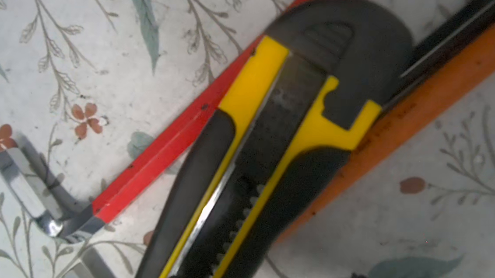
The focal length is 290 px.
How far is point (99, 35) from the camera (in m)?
0.118
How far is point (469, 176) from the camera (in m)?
0.096
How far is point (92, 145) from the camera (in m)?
0.123
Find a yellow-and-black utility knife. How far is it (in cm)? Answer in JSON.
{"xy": [300, 105], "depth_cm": 8.0}
